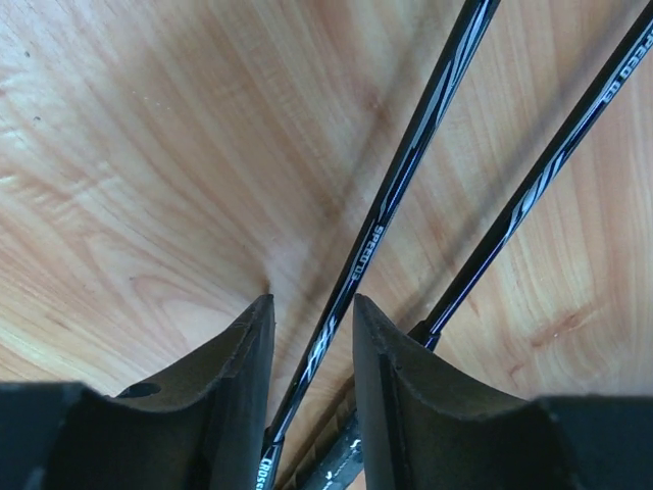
Question: Give the range difference of the spot at pixel (357, 145) relative to the spot at pixel (183, 384).
[A] 4.9 centimetres
[B] 1.2 centimetres
[C] 2.4 centimetres
[D] 0.6 centimetres
Answer: A

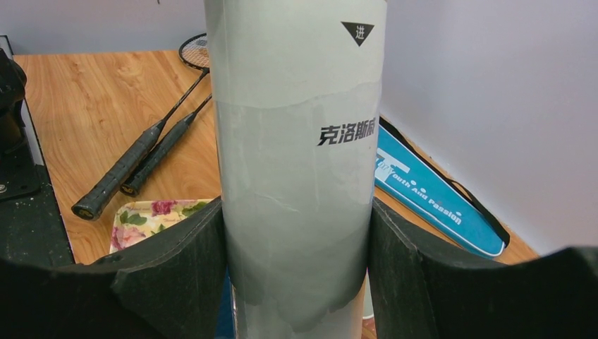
Question: Give the range difference of the spot at pixel (76, 144) relative to the spot at pixel (221, 107).
[A] 25.6 centimetres
[B] 17.8 centimetres
[C] 36.8 centimetres
Answer: C

